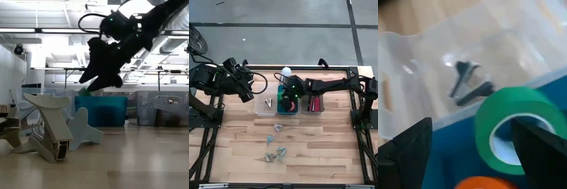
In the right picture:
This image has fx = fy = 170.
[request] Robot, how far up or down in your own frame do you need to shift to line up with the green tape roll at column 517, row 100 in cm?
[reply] up by 1.6 centimeters
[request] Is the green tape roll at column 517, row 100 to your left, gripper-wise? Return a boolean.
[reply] false
